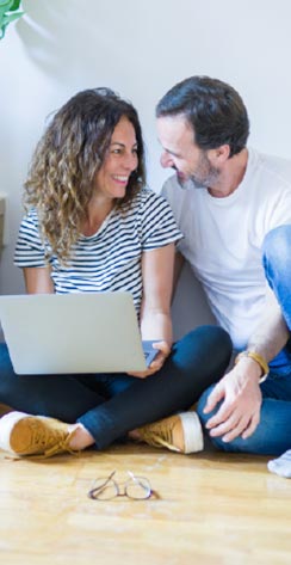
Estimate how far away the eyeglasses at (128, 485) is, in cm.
148.2
